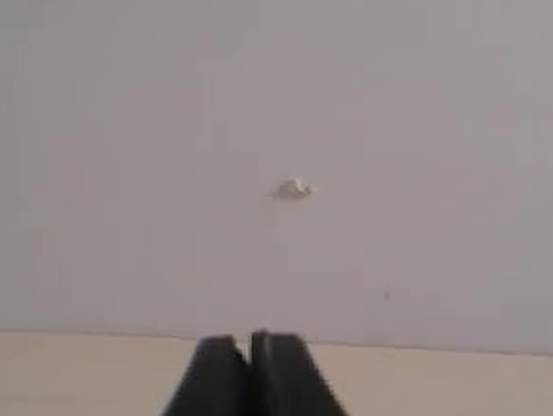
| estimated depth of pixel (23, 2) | 60.0 cm. |
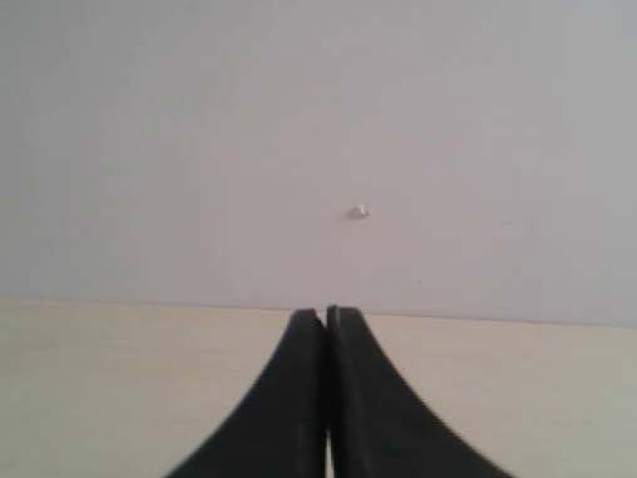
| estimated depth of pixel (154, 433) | 50.2 cm. |
